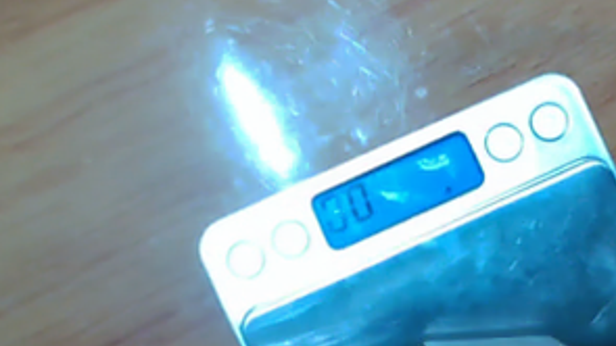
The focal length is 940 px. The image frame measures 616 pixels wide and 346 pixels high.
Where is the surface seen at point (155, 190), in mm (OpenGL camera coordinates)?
(-40, -5, -252)

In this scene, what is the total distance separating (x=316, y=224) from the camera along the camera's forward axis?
0.789ft

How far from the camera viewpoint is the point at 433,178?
0.240 meters

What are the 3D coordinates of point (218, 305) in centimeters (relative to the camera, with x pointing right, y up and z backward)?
(-2.4, -3.5, -24.9)

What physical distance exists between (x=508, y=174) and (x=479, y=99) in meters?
0.023

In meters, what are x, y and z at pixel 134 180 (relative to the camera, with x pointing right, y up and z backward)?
(-0.046, -0.002, -0.252)

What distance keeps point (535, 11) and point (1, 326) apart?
0.537 ft

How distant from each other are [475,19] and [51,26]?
0.113 metres

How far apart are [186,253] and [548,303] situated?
0.094 m

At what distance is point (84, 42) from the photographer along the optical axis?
0.256 meters

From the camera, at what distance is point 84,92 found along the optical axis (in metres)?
0.255

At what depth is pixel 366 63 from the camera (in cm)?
25.1

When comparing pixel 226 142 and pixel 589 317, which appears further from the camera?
pixel 226 142

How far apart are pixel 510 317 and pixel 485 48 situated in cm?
7.1

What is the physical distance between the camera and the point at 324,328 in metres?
0.234

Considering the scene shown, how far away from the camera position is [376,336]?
23.3cm

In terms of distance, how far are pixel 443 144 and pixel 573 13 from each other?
0.165ft

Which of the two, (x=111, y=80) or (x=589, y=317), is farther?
(x=111, y=80)

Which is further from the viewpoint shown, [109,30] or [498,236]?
[109,30]

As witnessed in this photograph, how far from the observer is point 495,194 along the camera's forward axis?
23.8 centimetres

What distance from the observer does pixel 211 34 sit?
0.834 feet
